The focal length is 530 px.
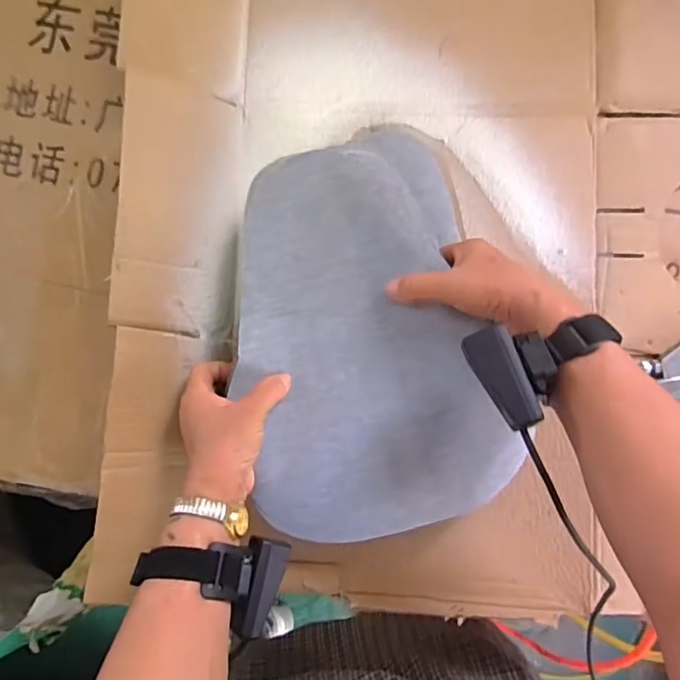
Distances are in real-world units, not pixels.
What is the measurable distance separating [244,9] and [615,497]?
1.838 feet

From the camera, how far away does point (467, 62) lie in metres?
0.552

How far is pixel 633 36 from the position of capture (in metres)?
0.537

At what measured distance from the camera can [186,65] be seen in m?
0.513

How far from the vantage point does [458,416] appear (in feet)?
1.417

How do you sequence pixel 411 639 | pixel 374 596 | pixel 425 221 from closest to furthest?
pixel 425 221
pixel 374 596
pixel 411 639

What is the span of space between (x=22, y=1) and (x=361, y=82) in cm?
36.6

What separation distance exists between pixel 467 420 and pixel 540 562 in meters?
0.180

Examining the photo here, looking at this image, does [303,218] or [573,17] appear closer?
[303,218]

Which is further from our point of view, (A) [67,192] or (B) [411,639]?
(B) [411,639]

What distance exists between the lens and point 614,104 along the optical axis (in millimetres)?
534

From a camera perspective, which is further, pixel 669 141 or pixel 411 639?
pixel 411 639

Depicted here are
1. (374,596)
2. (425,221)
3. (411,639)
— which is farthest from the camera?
(411,639)

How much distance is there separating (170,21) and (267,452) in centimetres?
42.2

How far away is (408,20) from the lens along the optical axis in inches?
22.15

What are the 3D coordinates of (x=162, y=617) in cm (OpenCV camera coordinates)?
(-11.0, 17.2, 33.0)

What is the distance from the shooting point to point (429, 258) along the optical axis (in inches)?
17.25

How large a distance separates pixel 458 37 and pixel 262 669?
0.836 m

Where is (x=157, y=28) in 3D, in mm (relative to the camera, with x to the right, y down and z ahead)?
(-173, -296, 507)

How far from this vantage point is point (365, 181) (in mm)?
460

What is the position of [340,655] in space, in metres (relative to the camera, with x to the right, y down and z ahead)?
(0.001, 0.435, 0.734)

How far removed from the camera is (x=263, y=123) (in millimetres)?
540

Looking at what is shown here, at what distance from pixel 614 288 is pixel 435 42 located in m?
0.312
